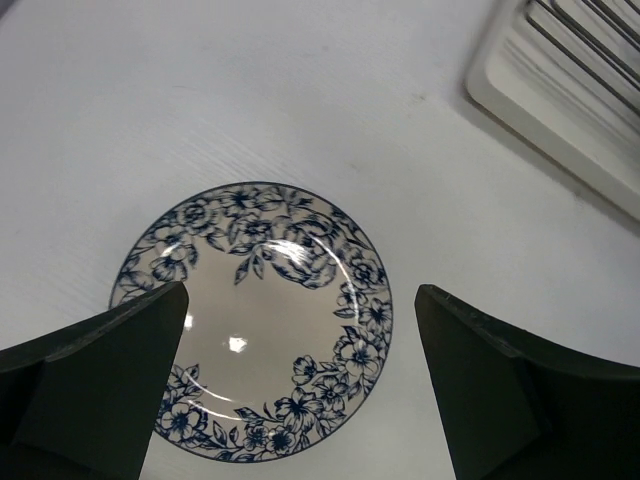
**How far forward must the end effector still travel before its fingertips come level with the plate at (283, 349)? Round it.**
around 5 cm

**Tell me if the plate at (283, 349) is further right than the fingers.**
no

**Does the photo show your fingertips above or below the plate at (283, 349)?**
above

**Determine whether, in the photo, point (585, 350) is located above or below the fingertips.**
below

